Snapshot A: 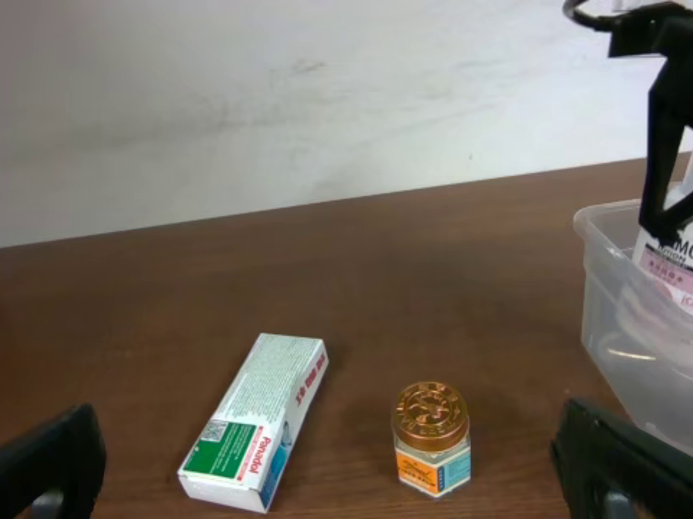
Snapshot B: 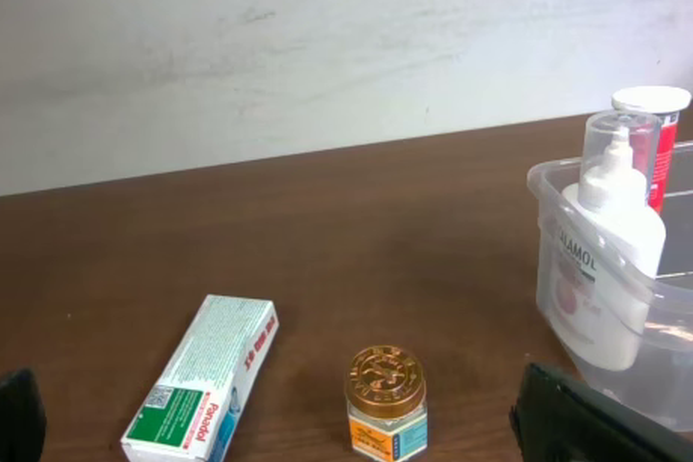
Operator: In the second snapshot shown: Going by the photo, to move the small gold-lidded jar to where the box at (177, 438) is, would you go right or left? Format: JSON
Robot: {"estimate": "left"}
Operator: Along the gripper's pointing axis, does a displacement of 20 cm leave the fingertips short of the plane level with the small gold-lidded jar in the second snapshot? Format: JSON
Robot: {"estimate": false}
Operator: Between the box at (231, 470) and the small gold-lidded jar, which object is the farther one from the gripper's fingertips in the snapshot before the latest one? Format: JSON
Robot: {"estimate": "box"}
